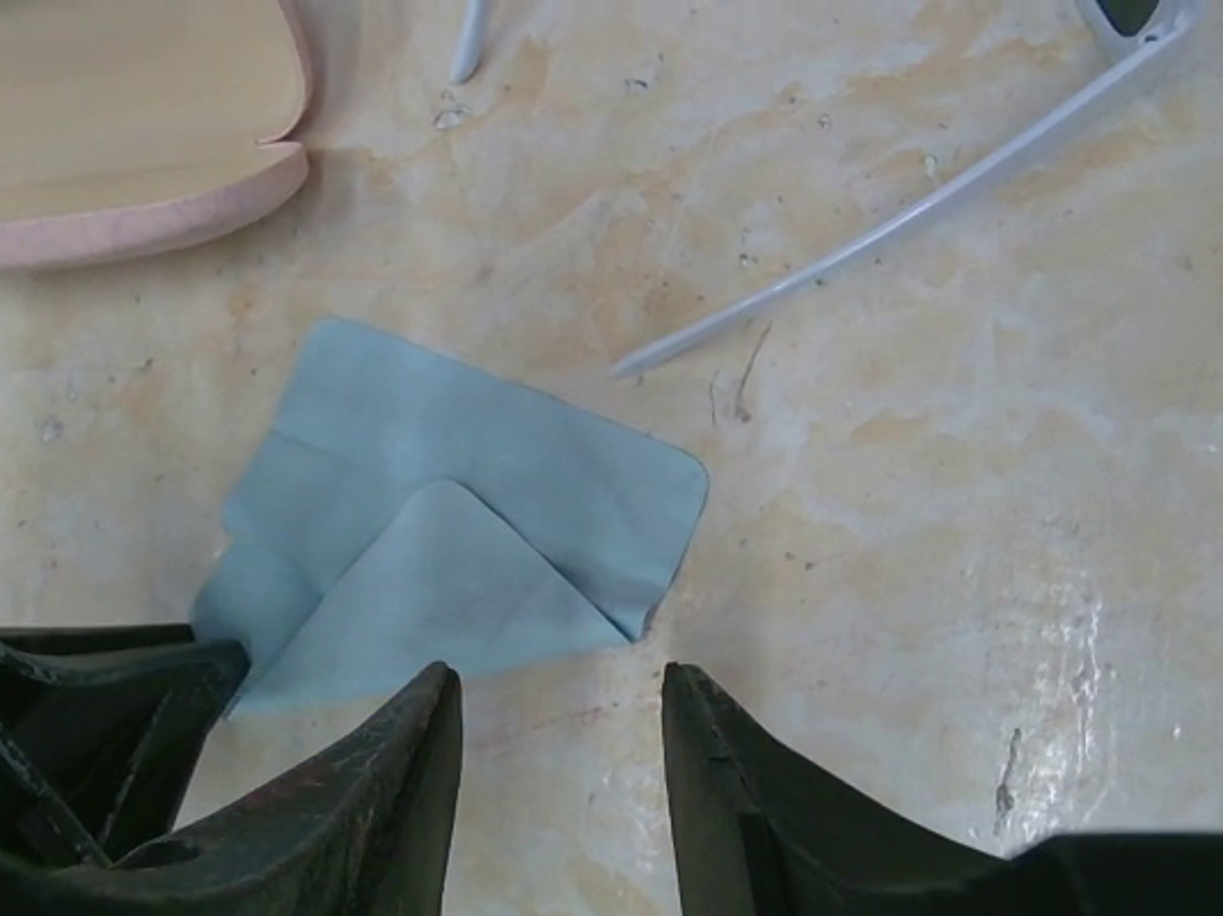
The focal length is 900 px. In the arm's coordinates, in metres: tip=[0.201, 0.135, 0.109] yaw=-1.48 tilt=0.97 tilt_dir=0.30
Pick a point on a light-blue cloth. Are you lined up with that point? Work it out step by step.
Light-blue cloth: pixel (429, 509)
Going straight down, the gripper lands at: (673, 655)
Error right in the picture ≈ -0.073 m
Error up in the picture ≈ 0.042 m
Picture right, in the arm's axes = (cos(yaw), sin(yaw)) = (cos(-1.48), sin(-1.48)) = (0.091, -0.996)
Picture up, in the arm's axes = (-sin(yaw), cos(yaw)) = (0.996, 0.091)
Move = error right · picture right + error up · picture up = -0.073 · (0.091, -0.996) + 0.042 · (0.996, 0.091) = (0.035, 0.077) m
Target = tip + move = (0.201, 0.135) + (0.035, 0.077) = (0.236, 0.212) m
Distance to move = √(0.035² + 0.077²) = 0.085 m
Lined up (within 0.02 m)? 0.085 ≥ 0.02, so no
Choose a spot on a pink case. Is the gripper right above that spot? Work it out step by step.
Pink case: pixel (113, 127)
Going straight down, the gripper lands at: (673, 655)
Error right in the picture ≈ -0.189 m
Error up in the picture ≈ 0.174 m
Picture right, in the arm's axes = (cos(yaw), sin(yaw)) = (cos(-1.48), sin(-1.48)) = (0.091, -0.996)
Picture up, in the arm's axes = (-sin(yaw), cos(yaw)) = (0.996, 0.091)
Move = error right · picture right + error up · picture up = -0.189 · (0.091, -0.996) + 0.174 · (0.996, 0.091) = (0.156, 0.204) m
Target = tip + move = (0.201, 0.135) + (0.156, 0.204) = (0.357, 0.339) m
Distance to move = √(0.156² + 0.204²) = 0.257 m
Lined up (within 0.02 m)? 0.257 ≥ 0.02, so no
